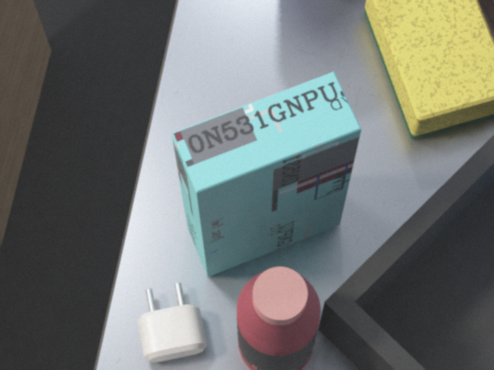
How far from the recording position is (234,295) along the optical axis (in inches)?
31.51

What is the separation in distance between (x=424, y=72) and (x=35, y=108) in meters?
1.038

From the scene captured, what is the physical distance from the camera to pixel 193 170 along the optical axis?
0.646m

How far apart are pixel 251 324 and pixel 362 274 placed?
0.258ft

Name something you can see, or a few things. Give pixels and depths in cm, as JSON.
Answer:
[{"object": "charger", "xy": [171, 330], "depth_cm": 77.0}]

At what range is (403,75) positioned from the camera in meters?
0.811

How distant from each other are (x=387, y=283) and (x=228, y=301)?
0.342 feet

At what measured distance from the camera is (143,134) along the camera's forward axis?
174.8cm

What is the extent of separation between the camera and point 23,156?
5.689 ft

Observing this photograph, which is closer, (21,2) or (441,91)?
(441,91)

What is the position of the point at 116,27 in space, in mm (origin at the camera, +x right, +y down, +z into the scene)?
(-191, -232, 1804)

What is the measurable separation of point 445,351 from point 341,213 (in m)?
0.110

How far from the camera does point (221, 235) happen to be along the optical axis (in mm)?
730

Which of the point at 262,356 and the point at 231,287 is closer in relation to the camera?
the point at 262,356

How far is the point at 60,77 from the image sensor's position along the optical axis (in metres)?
1.778

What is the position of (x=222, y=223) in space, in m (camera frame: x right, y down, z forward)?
(-0.014, 0.023, 0.710)

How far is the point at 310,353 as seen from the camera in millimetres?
766

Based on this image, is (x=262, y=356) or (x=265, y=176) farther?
(x=262, y=356)
